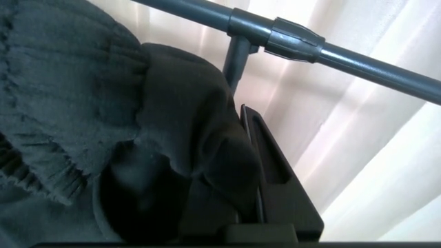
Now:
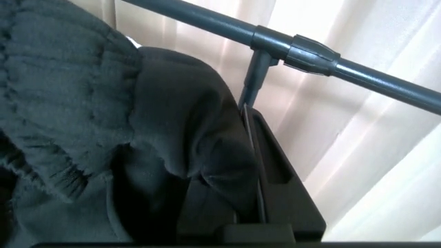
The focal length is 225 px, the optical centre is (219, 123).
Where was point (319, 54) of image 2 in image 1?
[302, 38]
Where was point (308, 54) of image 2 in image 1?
[290, 38]
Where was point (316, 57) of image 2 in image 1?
[299, 42]
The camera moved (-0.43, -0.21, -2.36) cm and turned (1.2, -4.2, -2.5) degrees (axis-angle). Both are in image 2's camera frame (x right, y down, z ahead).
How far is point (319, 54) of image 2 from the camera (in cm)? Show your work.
Same point in image 1: (302, 38)
Lens distortion: small
Without the rotation = (302, 38) rotated by (-1.2, 4.2, 2.5) degrees = (324, 45)
Parallax in y = 45 − 54 = -9 px, too small to triangulate
Estimated depth ≈ 21.0 cm
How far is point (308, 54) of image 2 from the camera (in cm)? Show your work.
Same point in image 1: (290, 38)
Lens distortion: small
Without the rotation = (290, 38) rotated by (-1.2, 4.2, 2.5) degrees = (312, 45)
Parallax in y = 45 − 54 = -9 px, too small to triangulate
Estimated depth ≈ 21.1 cm
